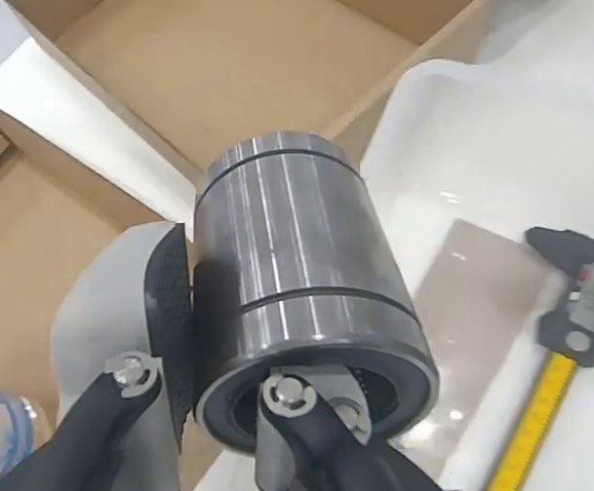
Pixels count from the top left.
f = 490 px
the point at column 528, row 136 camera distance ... 30.0 centimetres.
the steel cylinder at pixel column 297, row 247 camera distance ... 10.8 centimetres.
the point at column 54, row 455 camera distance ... 7.4 centimetres.
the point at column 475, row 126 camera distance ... 30.0 centimetres.
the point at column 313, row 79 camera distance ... 39.8 centimetres.
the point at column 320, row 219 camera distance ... 11.4 centimetres.
